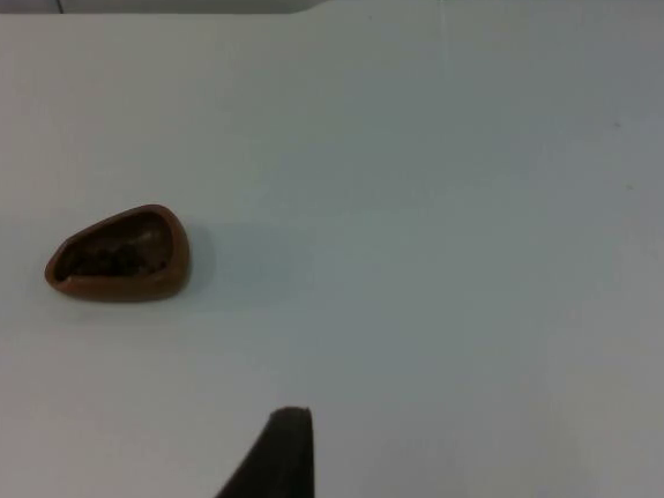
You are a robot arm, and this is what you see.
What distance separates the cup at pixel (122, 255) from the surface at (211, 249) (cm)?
6.2 centimeters
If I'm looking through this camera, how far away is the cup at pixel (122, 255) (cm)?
50.7 centimeters
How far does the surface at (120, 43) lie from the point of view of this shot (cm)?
69.2 centimeters
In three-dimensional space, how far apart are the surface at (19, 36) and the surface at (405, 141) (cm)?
40.3 centimeters
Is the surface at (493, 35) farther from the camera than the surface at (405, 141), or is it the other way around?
The surface at (493, 35)
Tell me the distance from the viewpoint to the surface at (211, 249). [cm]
51.4 centimeters
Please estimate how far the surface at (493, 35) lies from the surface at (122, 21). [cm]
36.6 centimeters
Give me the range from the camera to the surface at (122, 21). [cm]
71.7 centimeters
